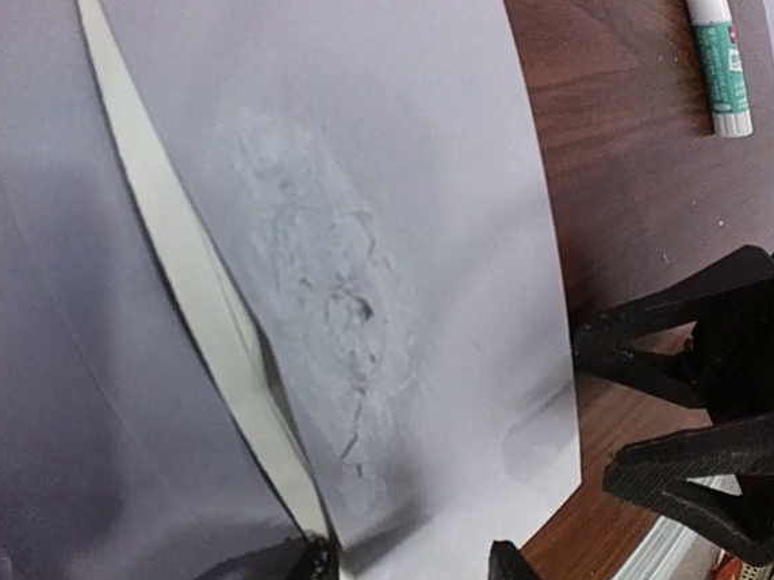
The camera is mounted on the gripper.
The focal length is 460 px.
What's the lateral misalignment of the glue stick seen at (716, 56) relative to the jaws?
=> Right 16.0cm.
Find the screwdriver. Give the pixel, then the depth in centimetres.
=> I can't tell, because I don't see any screwdriver.
